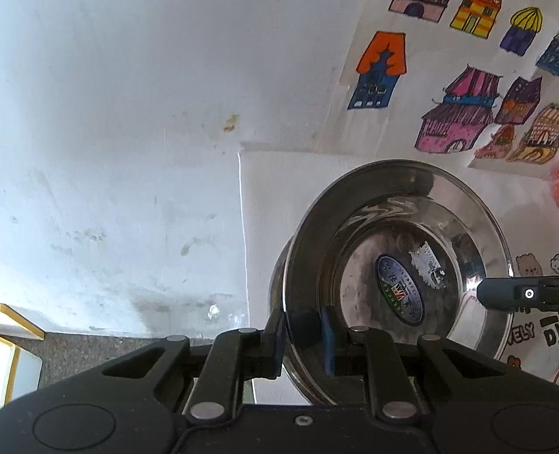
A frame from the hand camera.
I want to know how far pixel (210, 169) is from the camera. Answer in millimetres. approx. 317 millimetres
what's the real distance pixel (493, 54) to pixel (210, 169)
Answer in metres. approx. 0.290 metres
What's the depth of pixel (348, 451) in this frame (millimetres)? approx. 47 millimetres
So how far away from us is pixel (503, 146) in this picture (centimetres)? approx. 30.0 centimetres
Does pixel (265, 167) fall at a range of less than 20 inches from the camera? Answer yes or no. yes
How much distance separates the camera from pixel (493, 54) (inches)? approx. 8.3 inches
